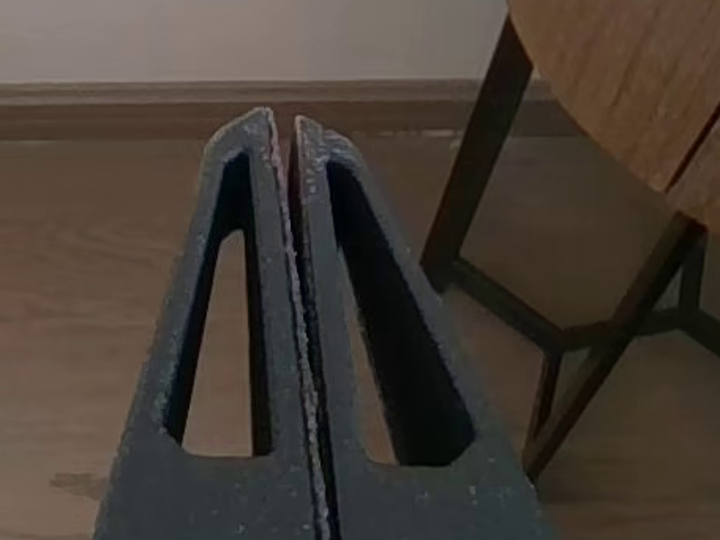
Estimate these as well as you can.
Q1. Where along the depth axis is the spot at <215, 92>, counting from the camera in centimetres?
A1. 105.6 centimetres

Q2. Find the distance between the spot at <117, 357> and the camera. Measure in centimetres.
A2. 96.1 centimetres

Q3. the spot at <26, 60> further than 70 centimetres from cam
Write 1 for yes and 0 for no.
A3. 1

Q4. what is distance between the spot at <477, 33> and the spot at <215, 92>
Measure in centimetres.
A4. 27.2 centimetres

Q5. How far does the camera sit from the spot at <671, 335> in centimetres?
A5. 103.9 centimetres

